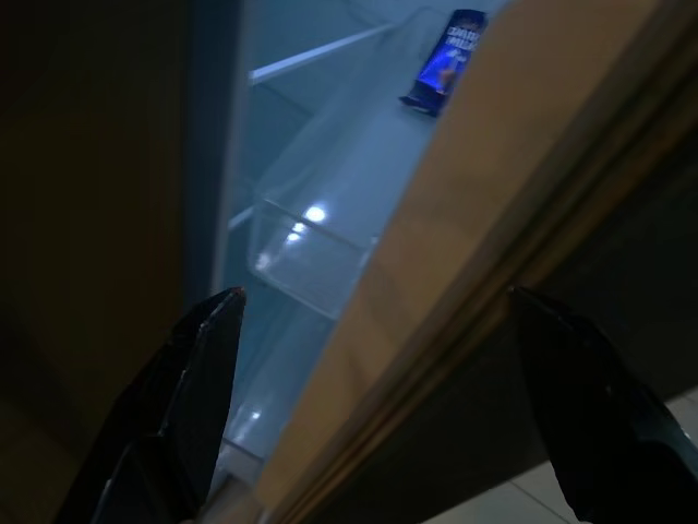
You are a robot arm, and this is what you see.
Operator: The spot at (172, 383) — depth, in inches? Answer in a sentence.
Robot: The camera is 3 in from the spot at (172, 383).
Operator: Camera-to-spot at (147, 367) range, in inches? Answer in a sentence.
Robot: I'd estimate 3 in.
Operator: Find the distance between the spot at (220, 418) and the camera. Report lengths in inches. Answer in a sentence.
Robot: It's about 4 in away.
Operator: Not the pixel distance, the real one: how far is the spot at (542, 350) from the spot at (220, 418), in inches? Answer in a sentence.
Robot: My estimate is 3 in.
